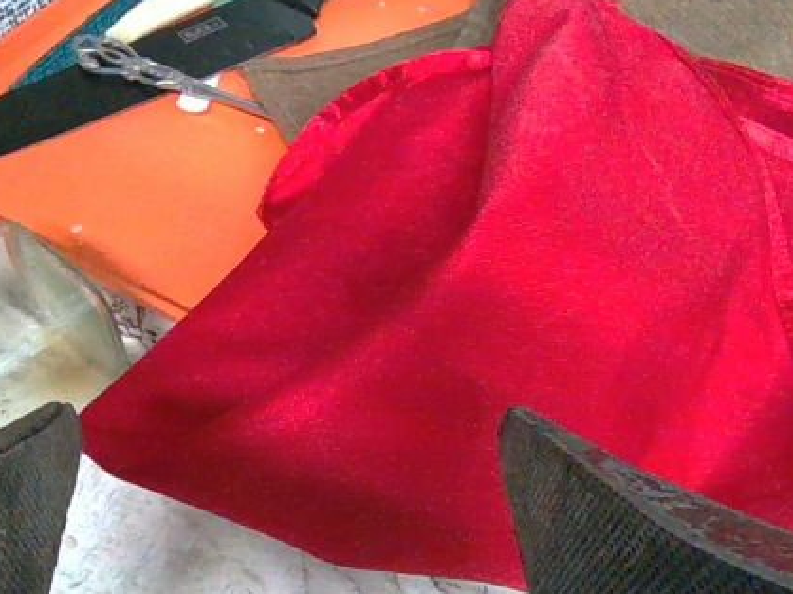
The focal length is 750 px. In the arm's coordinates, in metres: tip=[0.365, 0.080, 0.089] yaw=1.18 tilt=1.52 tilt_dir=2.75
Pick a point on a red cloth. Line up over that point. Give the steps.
Red cloth: at (608, 232)
Where the gripper would land: (262, 429)
Error right in the image ≈ 0.084 m
Error up in the image ≈ 0.055 m
Image right, in the arm's axes = (cos(yaw), sin(yaw)) = (cos(1.18), sin(1.18)) = (0.381, 0.925)
Image up, in the arm's axes = (-sin(yaw), cos(yaw)) = (-0.925, 0.381)
Move = error right · image right + error up · image up = 0.084 · (0.381, 0.925) + 0.055 · (-0.925, 0.381) = (-0.019, 0.099) m
Target = tip + move = (0.365, 0.080) + (-0.019, 0.099) = (0.346, 0.179) m
Length of the move = √((-0.019)² + 0.099²) = 0.101 m
Lined up before the move (within 0.02 m)? 0.101 ≥ 0.02, so no
